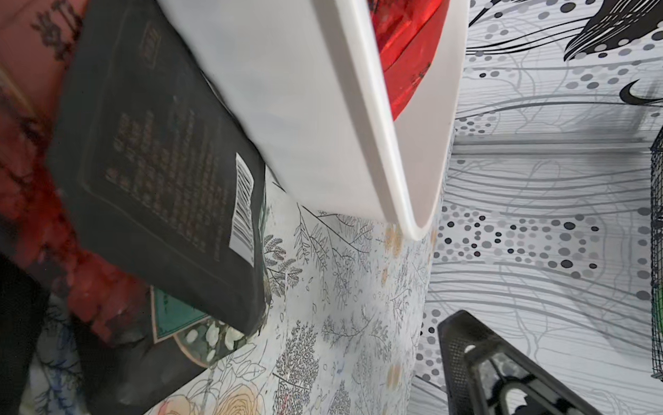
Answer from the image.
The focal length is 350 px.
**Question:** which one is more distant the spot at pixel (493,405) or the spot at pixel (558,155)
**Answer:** spot at pixel (558,155)

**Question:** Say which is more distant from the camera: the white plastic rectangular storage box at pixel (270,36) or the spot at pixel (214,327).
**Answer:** spot at pixel (214,327)

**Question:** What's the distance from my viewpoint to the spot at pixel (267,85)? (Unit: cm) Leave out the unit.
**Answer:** 10.9

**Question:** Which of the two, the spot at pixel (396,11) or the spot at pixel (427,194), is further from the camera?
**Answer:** spot at pixel (427,194)

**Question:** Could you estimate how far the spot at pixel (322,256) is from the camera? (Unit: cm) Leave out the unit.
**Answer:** 22.7

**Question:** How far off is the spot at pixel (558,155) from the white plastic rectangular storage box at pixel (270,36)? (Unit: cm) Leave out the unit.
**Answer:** 79.1

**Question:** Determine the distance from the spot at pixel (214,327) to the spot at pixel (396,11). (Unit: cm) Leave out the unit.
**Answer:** 12.2

